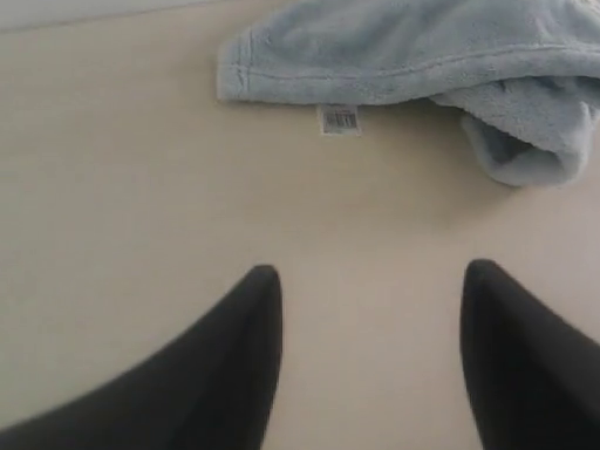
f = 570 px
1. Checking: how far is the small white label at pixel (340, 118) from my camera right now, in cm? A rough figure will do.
40 centimetres
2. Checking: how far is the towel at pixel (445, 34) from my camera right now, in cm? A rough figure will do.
38 centimetres
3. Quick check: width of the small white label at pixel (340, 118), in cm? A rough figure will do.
3 centimetres
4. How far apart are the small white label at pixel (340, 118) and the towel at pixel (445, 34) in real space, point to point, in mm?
90 millimetres
